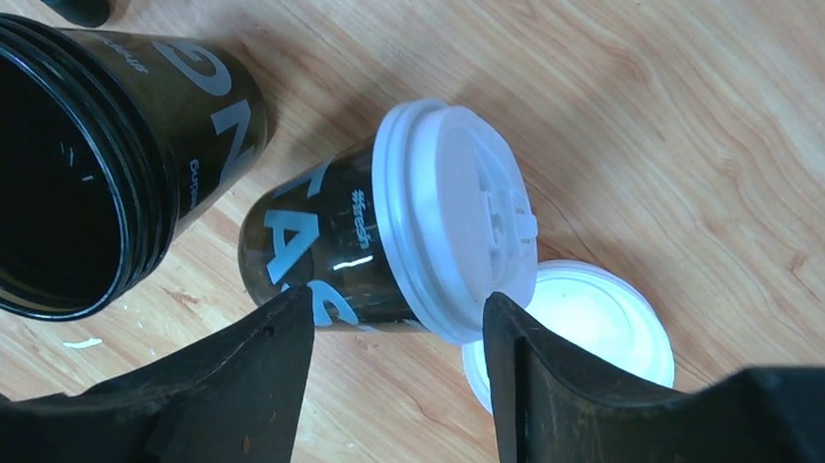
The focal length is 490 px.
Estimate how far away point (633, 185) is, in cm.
20.9
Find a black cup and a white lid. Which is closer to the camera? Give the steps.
Black cup: pixel (102, 129), depth ≈ 12.4 cm
White lid: pixel (587, 304), depth ≈ 22.4 cm
Depths: 12.4 < 22.4
Answer: black cup
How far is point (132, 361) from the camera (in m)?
0.33
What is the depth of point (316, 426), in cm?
31.6
